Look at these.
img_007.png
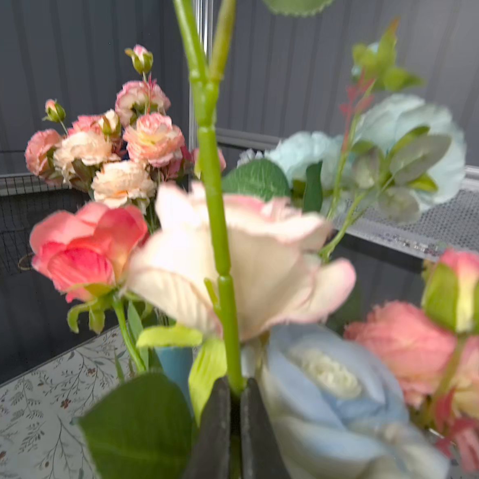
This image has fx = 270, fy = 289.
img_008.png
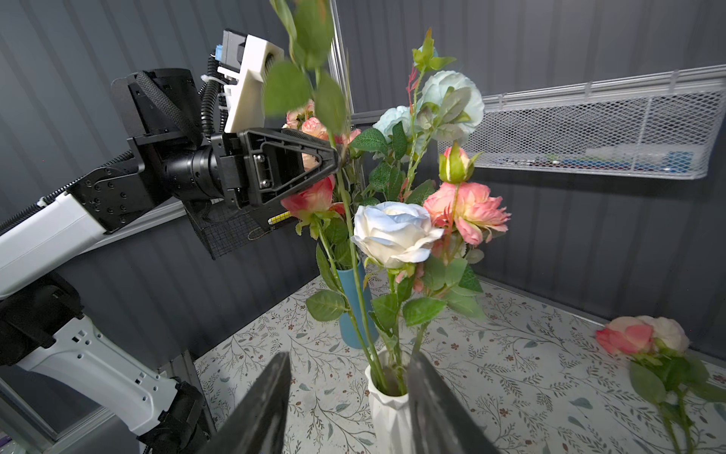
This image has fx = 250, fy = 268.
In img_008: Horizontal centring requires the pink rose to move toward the left.
